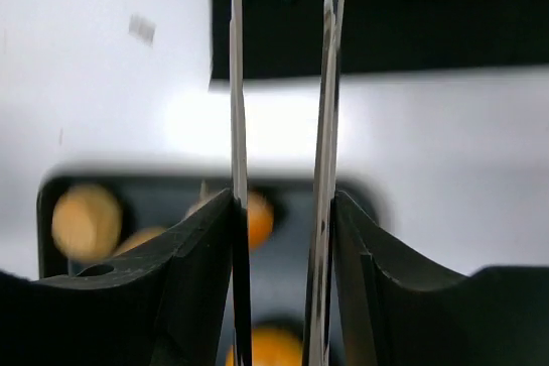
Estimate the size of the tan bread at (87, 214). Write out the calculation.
True size: about 7.3 cm
Opposite edges: (87, 185), (87, 261)
Size in pixels = 261 - 185 = 76 px
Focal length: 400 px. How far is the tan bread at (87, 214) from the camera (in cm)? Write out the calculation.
Distance = focal length * true size / size in pixels = 400 * 7.3 / 76 = 38.4 cm
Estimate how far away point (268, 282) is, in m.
0.358
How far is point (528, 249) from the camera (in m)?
0.301
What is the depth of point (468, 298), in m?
0.037
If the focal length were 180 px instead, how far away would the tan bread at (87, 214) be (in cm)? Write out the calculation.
Distance = focal length * true size / size in pixels = 180 * 7.3 / 76 = 17.3 cm
